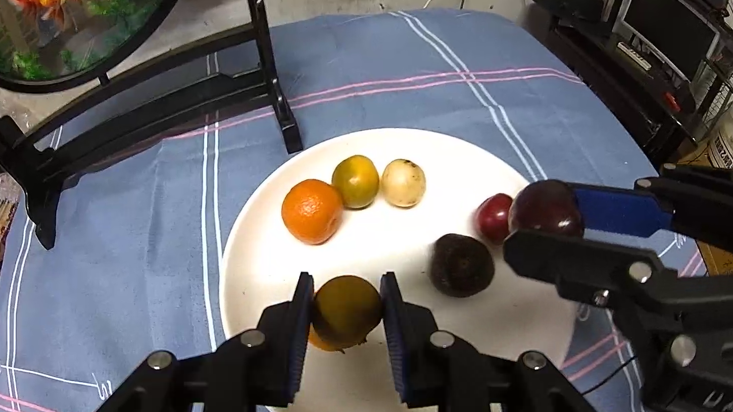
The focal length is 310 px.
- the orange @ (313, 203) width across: 4.4 cm.
